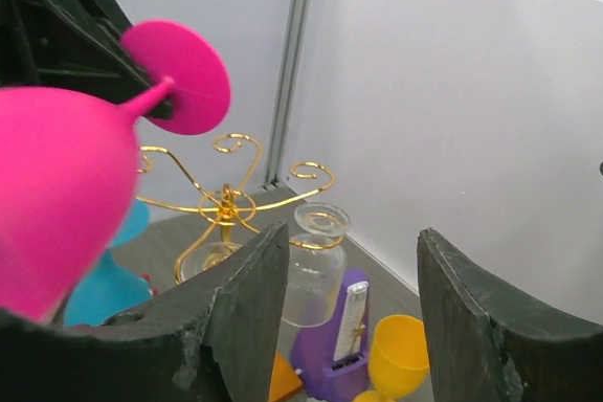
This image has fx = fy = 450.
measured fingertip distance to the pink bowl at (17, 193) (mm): 104
